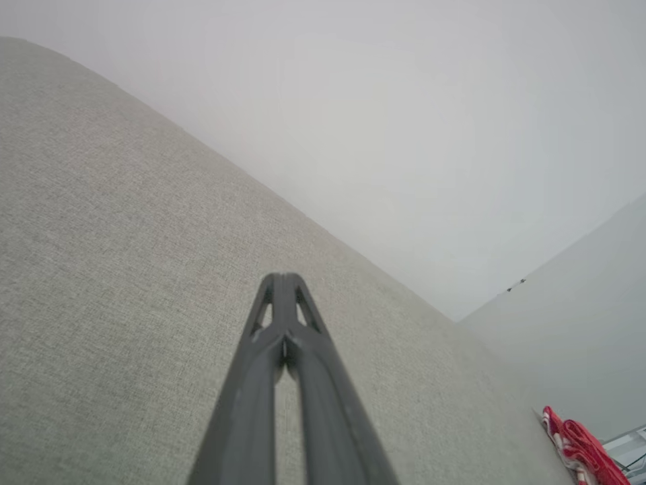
What depth would a depth sensor at the camera report for the garment at (x=581, y=450)? Answer: 19.6 inches
What's the distance to the surface at (x=633, y=207) from the camera position? Answer: 30.5 inches
Distance of the surface at (x=424, y=204) from the lens? Answer: 28.7 inches
Checking: how far is the surface at (x=99, y=335) from my camera right now? Answer: 6.9 inches
So how far away from us is the surface at (x=319, y=160) in this picture? Answer: 25.7 inches
